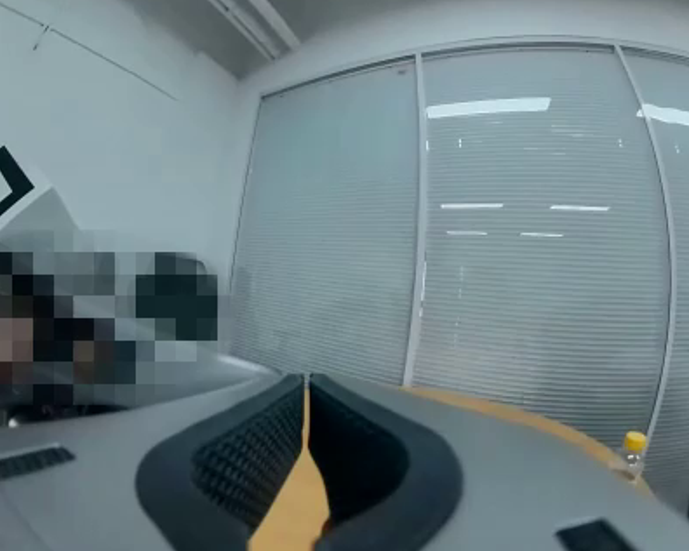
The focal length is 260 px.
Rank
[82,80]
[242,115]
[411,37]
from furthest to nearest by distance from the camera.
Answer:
[242,115]
[411,37]
[82,80]

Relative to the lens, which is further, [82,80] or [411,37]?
[411,37]

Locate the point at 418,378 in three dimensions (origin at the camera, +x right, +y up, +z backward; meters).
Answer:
(0.320, -0.438, -1.116)

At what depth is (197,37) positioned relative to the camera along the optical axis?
4.036 ft

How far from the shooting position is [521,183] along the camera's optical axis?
991mm

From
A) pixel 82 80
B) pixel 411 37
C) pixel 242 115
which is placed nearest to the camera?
pixel 82 80

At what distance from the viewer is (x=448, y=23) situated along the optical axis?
1.080 metres

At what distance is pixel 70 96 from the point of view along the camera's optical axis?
68.6 centimetres

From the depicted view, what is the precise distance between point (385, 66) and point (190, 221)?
1.521 meters

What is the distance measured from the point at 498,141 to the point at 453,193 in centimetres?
32.1

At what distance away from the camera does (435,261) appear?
111.9cm

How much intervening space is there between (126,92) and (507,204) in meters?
2.008

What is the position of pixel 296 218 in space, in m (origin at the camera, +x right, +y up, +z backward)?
(-0.257, 0.311, -1.393)

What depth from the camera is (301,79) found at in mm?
1405

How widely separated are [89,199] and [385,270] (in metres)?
1.506

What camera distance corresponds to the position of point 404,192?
117.8 centimetres

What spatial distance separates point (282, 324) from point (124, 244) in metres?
0.979

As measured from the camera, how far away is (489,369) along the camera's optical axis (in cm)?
101.4

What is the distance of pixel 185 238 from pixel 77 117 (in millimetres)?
941

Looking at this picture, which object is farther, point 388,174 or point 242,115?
point 242,115

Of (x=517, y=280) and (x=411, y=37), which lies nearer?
(x=517, y=280)

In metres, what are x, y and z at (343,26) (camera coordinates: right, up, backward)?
(0.059, 1.656, -1.333)

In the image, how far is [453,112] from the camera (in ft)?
3.598
